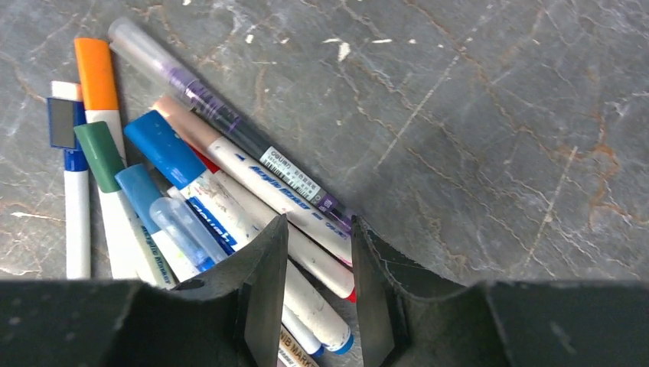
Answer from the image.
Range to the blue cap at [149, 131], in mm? About 127 mm.
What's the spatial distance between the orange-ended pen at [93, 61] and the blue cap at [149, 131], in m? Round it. About 0.05 m.
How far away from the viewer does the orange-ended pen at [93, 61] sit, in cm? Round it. About 14 cm.
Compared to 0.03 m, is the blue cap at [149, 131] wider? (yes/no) No.
